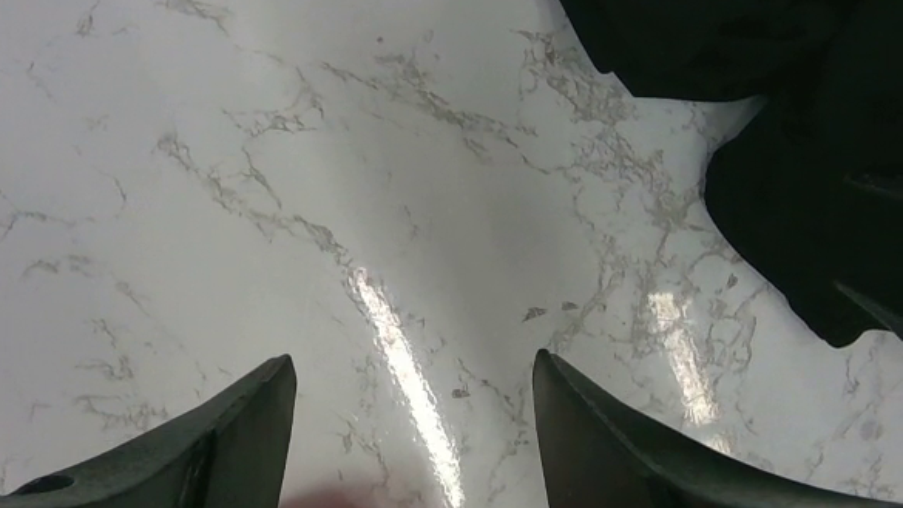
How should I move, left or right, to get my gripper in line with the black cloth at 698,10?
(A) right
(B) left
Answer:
A
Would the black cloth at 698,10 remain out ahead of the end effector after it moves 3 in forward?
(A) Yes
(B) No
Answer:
A
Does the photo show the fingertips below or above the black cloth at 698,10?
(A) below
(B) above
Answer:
A
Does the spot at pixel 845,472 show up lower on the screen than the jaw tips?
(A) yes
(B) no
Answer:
A
